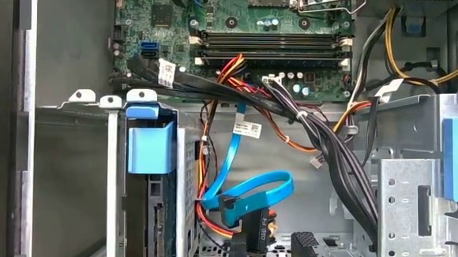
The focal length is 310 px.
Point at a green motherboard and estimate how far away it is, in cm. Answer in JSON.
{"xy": [238, 13], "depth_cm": 32.1}
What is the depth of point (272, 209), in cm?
33.3
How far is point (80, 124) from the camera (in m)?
0.26
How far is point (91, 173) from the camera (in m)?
0.28
